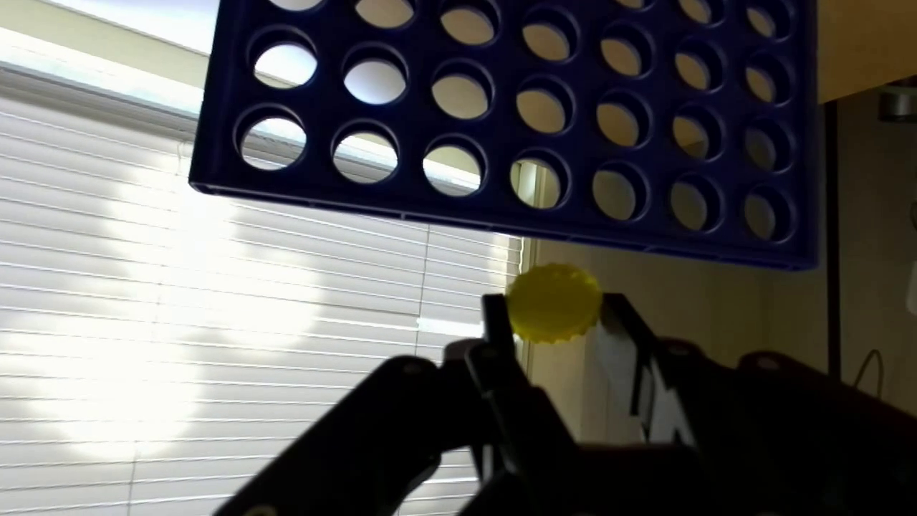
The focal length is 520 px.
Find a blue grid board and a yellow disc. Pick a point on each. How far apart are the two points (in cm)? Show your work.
Blue grid board: at (326, 27), depth ~ 20.8 cm
Yellow disc: at (555, 292), depth ~ 16.0 cm
Offset across the image ~ 13.1 cm
Depth offset = 20.8 - 16.0 = 4.8 cm
Total distance = sqrt(offset across the image**2 + depth offset**2) = sqrt(13.1**2 + 4.8**2) = 14.0 cm
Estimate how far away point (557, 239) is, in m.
0.23
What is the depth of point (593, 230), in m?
0.22
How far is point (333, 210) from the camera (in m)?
0.21
